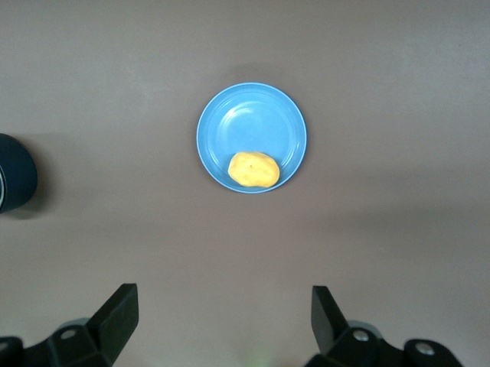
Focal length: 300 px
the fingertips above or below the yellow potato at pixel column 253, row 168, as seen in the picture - below
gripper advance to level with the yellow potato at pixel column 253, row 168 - 0.37 meters
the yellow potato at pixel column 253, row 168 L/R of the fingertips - right
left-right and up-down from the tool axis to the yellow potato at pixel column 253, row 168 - right 0.03 meters, up 0.05 meters
